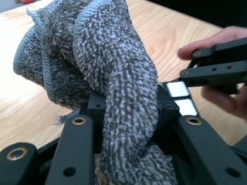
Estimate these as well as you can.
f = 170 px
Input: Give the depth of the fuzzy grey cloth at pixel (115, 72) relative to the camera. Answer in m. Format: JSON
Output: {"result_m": 0.078}
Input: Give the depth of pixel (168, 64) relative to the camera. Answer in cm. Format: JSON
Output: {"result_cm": 31.9}
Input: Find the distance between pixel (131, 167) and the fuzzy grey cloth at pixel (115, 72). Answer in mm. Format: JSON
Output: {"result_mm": 41}
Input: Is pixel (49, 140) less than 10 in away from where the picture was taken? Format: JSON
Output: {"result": true}
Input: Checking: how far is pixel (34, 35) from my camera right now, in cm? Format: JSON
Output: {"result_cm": 10.8}
